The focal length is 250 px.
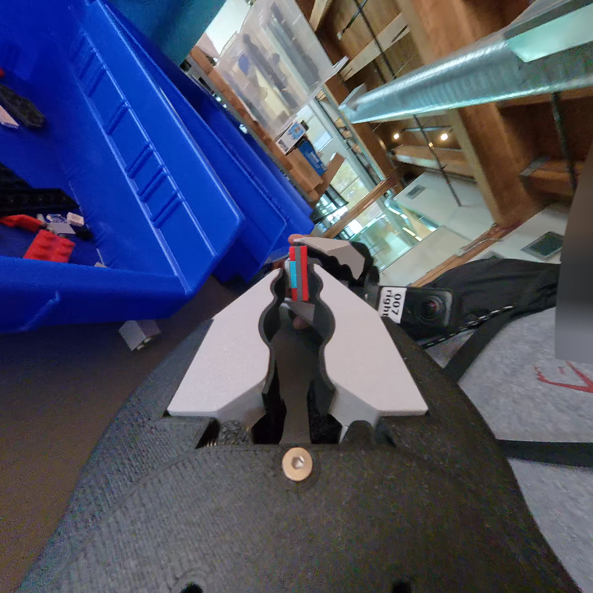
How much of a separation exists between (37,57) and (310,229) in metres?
0.345

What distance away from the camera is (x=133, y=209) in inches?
6.53

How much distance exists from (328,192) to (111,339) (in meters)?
2.329

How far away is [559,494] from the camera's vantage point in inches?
6.48

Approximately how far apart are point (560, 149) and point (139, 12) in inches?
176.16

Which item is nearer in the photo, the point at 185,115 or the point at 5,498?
the point at 5,498

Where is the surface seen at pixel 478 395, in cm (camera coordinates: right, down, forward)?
(16.8, 9.2, 23.0)

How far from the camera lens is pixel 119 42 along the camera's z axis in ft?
0.614

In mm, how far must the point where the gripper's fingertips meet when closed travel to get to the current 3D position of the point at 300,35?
1597

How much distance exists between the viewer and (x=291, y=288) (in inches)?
5.89

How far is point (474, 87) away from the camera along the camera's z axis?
2.149 meters

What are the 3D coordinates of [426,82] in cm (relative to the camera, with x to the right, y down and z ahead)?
(137.2, -227.1, 263.4)

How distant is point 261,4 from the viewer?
3.619ft

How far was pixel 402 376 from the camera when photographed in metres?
0.073

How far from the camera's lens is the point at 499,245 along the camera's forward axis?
3671 mm

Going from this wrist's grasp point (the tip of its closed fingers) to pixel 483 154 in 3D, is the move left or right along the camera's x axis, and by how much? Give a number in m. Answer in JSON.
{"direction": "right", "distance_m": 2.424}

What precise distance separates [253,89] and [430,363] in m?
1.572

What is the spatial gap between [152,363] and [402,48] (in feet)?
18.129

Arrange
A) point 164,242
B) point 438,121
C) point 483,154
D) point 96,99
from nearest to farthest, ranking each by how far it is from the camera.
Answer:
point 164,242
point 96,99
point 483,154
point 438,121

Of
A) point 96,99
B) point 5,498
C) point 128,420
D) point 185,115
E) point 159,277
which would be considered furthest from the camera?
point 185,115

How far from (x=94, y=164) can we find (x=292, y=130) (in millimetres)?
1360

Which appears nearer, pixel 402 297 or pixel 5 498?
pixel 5 498

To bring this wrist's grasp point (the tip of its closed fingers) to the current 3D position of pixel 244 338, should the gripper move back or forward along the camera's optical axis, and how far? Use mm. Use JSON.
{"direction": "back", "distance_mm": 66}

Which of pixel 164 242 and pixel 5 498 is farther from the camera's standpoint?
pixel 164 242

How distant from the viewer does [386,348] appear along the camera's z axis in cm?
8.2

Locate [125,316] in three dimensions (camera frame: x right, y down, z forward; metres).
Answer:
(-0.088, 0.010, 0.128)

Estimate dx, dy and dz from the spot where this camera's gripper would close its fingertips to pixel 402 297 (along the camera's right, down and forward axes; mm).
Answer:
(114, 17, 117)
